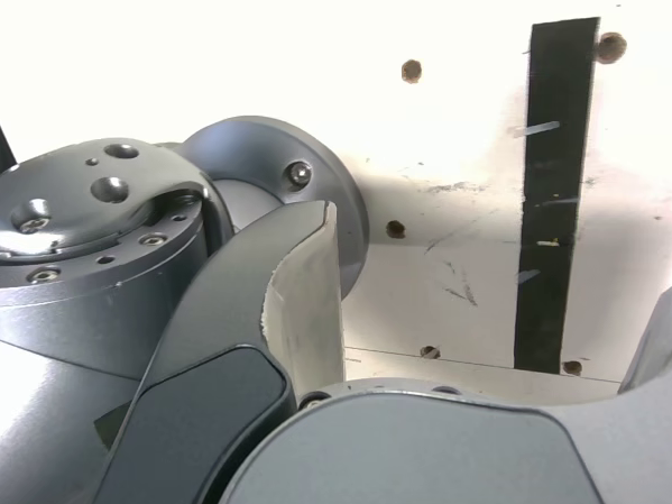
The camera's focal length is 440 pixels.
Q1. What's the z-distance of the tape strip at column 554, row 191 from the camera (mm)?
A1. about 170 mm

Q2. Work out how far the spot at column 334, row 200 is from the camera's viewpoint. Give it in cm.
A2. about 19.1 cm

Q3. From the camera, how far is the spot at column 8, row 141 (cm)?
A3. about 25.5 cm

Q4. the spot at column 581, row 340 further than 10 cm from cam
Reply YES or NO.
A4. YES

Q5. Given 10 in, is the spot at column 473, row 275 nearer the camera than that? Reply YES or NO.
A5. YES

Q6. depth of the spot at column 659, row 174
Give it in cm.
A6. about 15.6 cm

